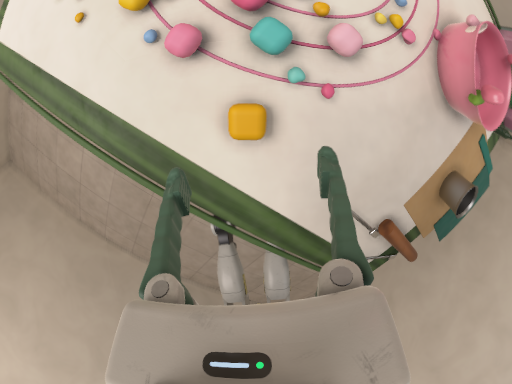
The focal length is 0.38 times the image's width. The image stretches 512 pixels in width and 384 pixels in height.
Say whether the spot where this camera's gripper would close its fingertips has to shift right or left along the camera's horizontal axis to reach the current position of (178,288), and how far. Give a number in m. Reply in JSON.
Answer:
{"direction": "left", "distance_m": 0.029}

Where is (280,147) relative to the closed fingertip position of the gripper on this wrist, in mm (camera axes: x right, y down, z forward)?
(50, -64, 178)

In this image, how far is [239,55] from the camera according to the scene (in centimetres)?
25.8

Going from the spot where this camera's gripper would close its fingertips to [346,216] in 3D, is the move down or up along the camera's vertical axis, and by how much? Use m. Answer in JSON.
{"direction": "down", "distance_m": 0.033}

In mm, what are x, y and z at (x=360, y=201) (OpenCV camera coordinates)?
(258, 23, 432)

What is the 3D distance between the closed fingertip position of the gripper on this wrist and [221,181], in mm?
230

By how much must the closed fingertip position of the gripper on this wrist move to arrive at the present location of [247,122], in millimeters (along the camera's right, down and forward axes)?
(-9, -90, 117)

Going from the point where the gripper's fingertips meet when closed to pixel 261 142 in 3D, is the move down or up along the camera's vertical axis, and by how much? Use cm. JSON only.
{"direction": "up", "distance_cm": 7.1}

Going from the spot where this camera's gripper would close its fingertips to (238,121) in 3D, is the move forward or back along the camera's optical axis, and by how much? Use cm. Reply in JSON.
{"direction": "forward", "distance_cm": 11.6}

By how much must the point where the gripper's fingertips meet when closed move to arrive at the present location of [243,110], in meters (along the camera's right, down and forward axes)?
(-0.015, -0.107, 0.108)

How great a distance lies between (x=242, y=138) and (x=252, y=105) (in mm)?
57

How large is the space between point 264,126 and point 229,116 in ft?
0.194

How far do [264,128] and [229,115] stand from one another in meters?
0.061

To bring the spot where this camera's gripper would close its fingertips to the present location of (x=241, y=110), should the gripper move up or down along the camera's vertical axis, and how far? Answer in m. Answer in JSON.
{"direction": "up", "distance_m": 0.108}

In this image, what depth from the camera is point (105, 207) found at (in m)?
1.389

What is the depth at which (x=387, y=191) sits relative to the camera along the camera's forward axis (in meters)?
0.416

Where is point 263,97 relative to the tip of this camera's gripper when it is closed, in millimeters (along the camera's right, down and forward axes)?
(17, -140, 125)

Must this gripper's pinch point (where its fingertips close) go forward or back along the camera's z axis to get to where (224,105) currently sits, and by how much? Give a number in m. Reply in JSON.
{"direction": "forward", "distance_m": 0.131}

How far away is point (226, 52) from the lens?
0.834 ft

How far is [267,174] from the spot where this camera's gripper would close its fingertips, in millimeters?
213
